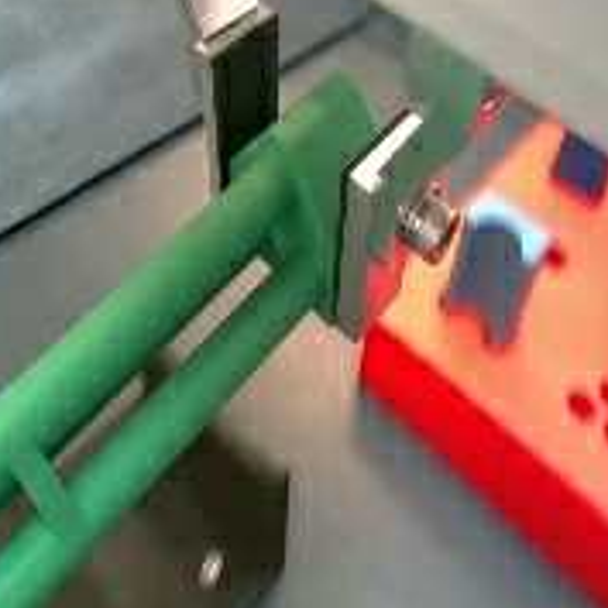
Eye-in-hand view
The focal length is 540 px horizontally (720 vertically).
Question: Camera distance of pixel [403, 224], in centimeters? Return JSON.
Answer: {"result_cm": 12.6}

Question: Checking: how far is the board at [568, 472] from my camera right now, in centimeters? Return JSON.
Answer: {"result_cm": 26.2}

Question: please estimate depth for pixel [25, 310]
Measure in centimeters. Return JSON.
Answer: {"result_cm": 36.3}

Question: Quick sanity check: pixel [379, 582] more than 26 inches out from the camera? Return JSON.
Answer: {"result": false}

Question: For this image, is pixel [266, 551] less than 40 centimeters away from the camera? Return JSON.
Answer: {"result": true}

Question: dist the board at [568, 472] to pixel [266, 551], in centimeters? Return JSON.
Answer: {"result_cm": 15.1}

